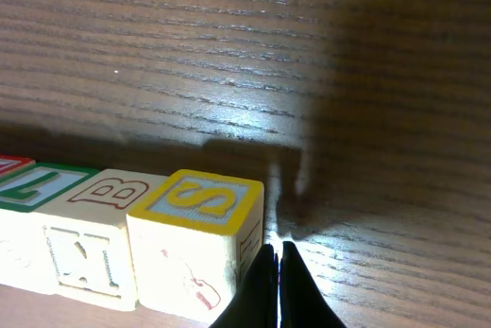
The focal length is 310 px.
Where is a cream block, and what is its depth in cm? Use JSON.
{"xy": [83, 215], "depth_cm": 8.2}
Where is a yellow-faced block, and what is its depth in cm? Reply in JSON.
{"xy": [194, 222], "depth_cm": 7.6}
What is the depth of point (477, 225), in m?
0.088
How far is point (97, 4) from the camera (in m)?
0.089
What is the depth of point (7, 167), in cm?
10.5
